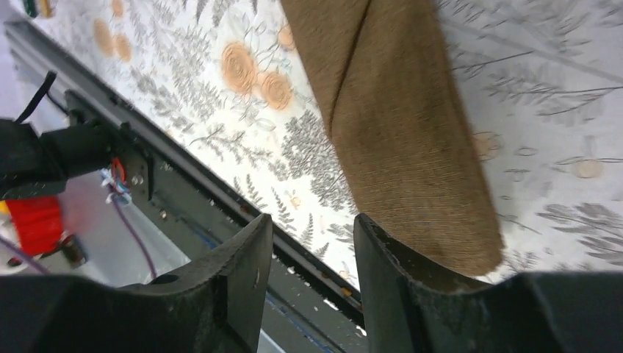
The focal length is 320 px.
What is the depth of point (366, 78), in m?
0.173
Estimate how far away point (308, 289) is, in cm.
30.0
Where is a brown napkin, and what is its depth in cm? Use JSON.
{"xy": [370, 45], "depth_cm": 16.7}
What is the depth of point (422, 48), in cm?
15.5
